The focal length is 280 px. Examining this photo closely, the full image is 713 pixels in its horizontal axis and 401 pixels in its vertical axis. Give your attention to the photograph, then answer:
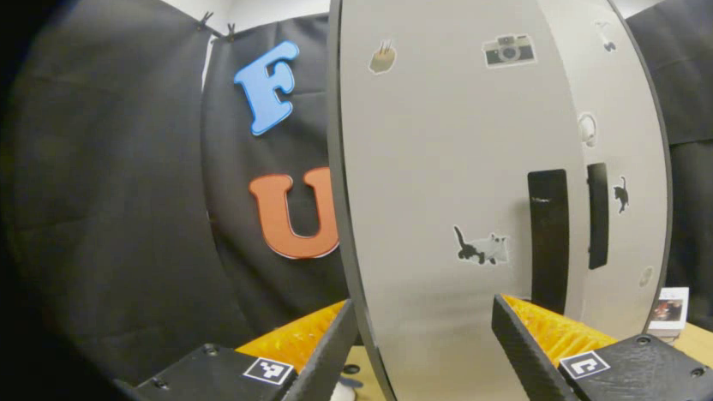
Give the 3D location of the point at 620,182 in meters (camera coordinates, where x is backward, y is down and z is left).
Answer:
(-0.226, -0.020, -0.330)

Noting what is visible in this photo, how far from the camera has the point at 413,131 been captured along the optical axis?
275 millimetres

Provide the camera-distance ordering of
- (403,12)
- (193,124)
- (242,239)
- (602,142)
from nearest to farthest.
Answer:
(602,142)
(403,12)
(193,124)
(242,239)

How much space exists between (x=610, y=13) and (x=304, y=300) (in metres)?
1.221

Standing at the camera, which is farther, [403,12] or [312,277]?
[312,277]

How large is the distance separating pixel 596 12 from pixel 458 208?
424mm

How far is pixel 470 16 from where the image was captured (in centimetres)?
22.7

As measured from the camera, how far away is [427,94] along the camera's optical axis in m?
0.263

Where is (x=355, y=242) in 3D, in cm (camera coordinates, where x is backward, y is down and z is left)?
(-32.4, 5.7, 0.3)

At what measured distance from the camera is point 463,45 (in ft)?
0.778

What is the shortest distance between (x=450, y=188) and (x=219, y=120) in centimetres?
87.5

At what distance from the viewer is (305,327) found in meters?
0.110

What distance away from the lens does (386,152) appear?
0.292 meters

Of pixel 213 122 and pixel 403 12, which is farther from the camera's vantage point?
pixel 213 122

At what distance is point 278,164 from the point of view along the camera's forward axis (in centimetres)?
88.8

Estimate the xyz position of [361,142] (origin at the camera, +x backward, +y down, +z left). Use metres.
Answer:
(-0.305, -0.074, -0.004)

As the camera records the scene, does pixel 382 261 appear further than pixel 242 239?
No

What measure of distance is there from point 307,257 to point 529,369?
0.884m

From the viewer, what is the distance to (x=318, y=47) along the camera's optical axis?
81.5 cm

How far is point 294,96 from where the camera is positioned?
0.850 metres

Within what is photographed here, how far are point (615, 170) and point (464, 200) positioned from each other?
21.6cm

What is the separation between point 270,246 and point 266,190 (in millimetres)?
214

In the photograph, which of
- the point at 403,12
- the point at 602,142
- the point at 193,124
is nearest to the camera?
the point at 602,142
